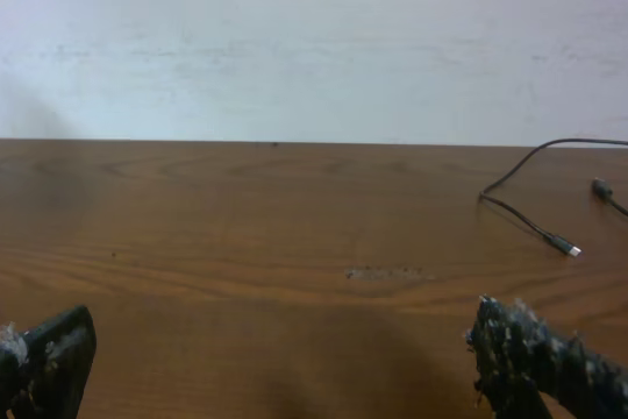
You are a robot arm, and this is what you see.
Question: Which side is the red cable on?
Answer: The right, but it's black.

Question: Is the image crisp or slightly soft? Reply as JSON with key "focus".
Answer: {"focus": "slightly soft"}

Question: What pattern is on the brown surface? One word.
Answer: Woodgrain

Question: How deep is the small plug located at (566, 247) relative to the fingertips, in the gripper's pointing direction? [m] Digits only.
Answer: 0.249

